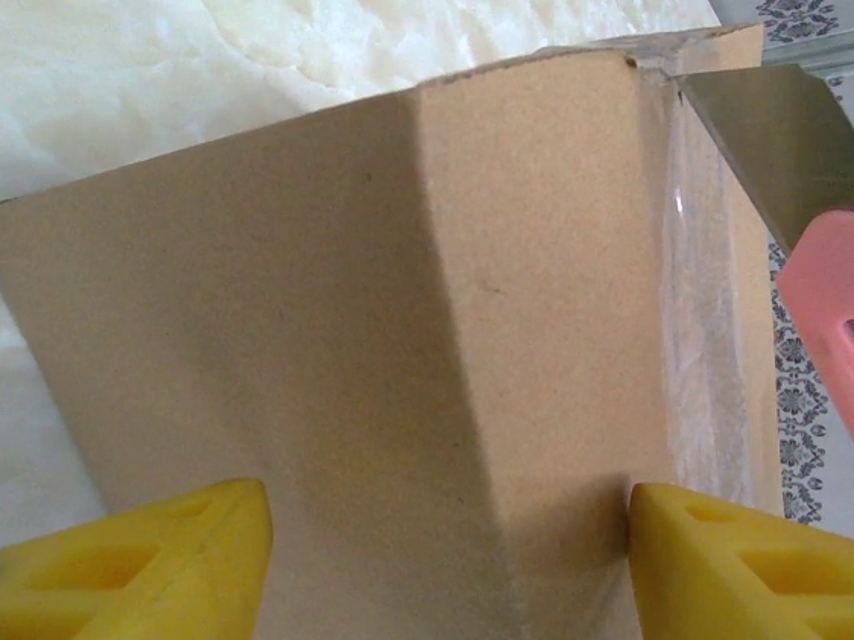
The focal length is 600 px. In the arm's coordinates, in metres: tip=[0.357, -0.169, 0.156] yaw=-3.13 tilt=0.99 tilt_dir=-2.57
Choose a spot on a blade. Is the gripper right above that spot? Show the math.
Blade: pixel (790, 145)
Where the gripper would land: (446, 512)
Error right in the picture ≈ 0.036 m
Error up in the picture ≈ 0.060 m
Picture right, in the arm's axes = (cos(yaw), sin(yaw)) = (cos(-3.13), sin(-3.13)) = (-1.000, -0.012)
Picture up, in the arm's axes = (-sin(yaw), cos(yaw)) = (0.012, -1.000)
Move = error right × picture right + error up × picture up = 0.036 × (-1.000, -0.012) + 0.060 × (0.012, -1.000) = (-0.035, -0.060) m
New position = tip + move = (0.357, -0.169) + (-0.035, -0.060) = (0.322, -0.229) m
Length of the move = √((-0.035)² + (-0.060)²) = 0.069 m
Lined up (within 0.02 m)? 0.069 ≥ 0.02, so no
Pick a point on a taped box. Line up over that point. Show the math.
Taped box: pixel (456, 307)
Where the gripper would land: (446, 512)
Error right in the picture ≈ -0.023 m
Error up in the picture ≈ 0.033 m
Picture right, in the arm's axes = (cos(yaw), sin(yaw)) = (cos(-3.13), sin(-3.13)) = (-1.000, -0.012)
Picture up, in the arm's axes = (-sin(yaw), cos(yaw)) = (0.012, -1.000)
Move = error right × picture right + error up × picture up = -0.023 × (-1.000, -0.012) + 0.033 × (0.012, -1.000) = (0.023, -0.033) m
New position = tip + move = (0.357, -0.169) + (0.023, -0.033) = (0.380, -0.202) m
Length of the move = √(0.023² + (-0.033)²) = 0.040 m
Lined up before the move (within 0.02 m)? 0.040 ≥ 0.02, so no
